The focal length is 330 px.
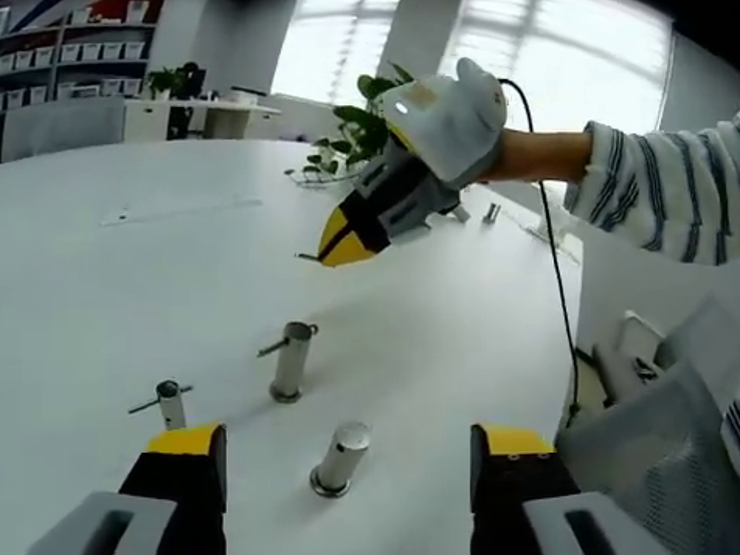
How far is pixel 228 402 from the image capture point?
0.702 ft

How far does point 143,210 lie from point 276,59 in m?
3.966

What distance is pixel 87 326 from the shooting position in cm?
21.0

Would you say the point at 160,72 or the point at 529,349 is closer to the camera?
the point at 529,349

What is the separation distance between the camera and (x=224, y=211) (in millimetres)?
491

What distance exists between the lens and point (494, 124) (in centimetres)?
16.9

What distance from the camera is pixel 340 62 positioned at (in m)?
2.881

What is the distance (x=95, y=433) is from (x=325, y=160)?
0.712m

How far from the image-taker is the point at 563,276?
31.54 inches

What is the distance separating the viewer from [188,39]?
321.2 centimetres

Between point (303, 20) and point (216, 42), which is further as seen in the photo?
point (216, 42)

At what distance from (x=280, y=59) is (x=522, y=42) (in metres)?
2.828

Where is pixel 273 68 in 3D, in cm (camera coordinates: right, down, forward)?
(-113.9, -262.0, 336.9)

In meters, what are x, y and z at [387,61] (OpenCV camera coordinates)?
(0.191, -1.932, 2.475)

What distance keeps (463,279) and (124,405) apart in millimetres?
502

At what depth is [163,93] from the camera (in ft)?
7.297

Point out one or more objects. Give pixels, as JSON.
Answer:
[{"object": "striped sleeve", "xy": [695, 171]}]

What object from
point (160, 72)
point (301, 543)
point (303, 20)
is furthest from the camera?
point (303, 20)
